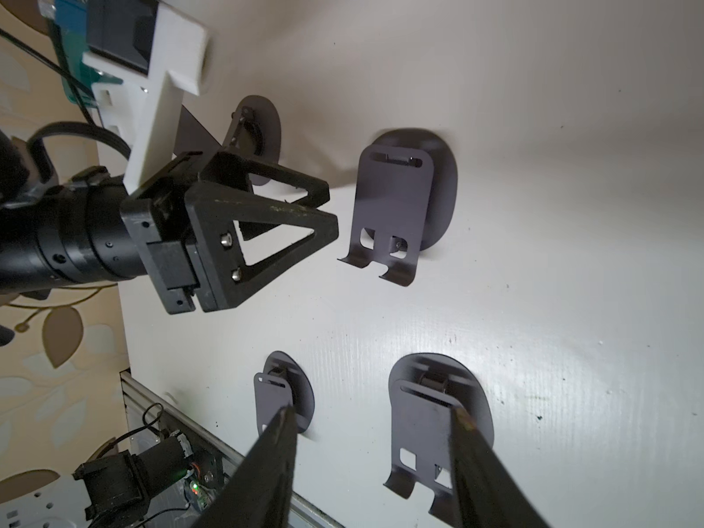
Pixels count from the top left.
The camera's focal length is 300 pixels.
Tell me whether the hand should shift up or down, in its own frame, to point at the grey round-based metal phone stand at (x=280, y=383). Down
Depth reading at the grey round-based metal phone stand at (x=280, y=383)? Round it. 32 centimeters
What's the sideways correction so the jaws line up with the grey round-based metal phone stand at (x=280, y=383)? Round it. Left: 10 centimeters
